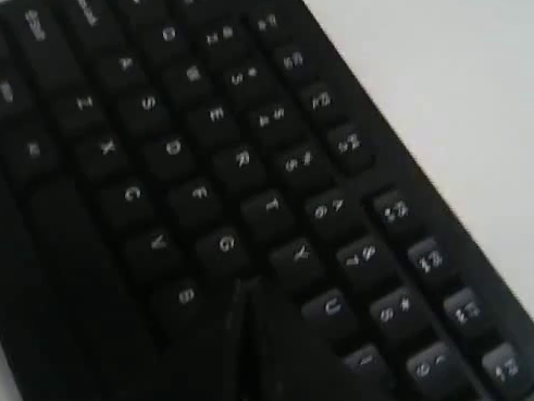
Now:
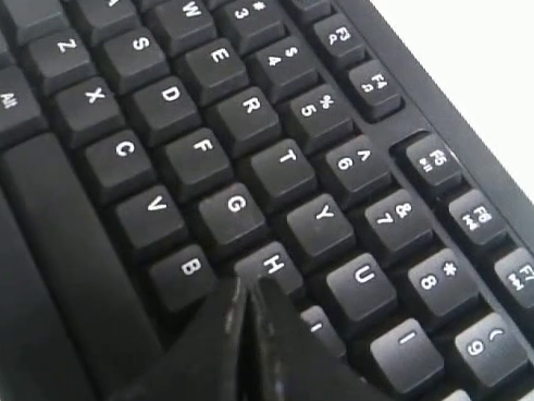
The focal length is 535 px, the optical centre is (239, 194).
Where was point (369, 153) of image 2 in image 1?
[342, 202]
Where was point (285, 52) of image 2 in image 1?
[273, 114]
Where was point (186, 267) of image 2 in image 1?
[182, 296]
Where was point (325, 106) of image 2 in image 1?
[306, 162]
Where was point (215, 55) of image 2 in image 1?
[213, 114]
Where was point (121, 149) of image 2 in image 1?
[129, 195]
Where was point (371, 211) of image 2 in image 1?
[341, 253]
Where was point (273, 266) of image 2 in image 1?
hidden
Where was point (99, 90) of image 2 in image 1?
[111, 144]
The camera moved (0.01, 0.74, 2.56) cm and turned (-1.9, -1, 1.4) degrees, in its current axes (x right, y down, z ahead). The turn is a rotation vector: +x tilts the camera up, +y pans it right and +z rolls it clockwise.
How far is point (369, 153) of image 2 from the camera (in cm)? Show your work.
Same point in image 1: (342, 202)
Lens distortion: small
Without the rotation = (342, 202) rotated by (1.9, 1, -1.4) degrees = (352, 182)
Parallax in y = 182 - 153 = 29 px
Pixels from centre = 182 - 194 = -12 px
Depth = (focal length · move down - pixels from centre · move ahead) / parallax = (535 · 0.74 - (-12) · 2.56) / 29 = (395.9 - (-30.72)) / 29 = 426.62 / 29 = 14.7 cm
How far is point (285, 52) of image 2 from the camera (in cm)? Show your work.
Same point in image 1: (273, 114)
Lens distortion: small
Without the rotation = (273, 114) rotated by (1.9, 1, -1.4) degrees = (280, 95)
Parallax in y = 95 - 52 = 43 px
Pixels from centre = 95 - 194 = -99 px
Depth = (focal length · move down - pixels from centre · move ahead) / parallax = (535 · 0.74 - (-99) · 2.56) / 43 = (395.9 - (-253.44)) / 43 = 649.34 / 43 = 15.1 cm
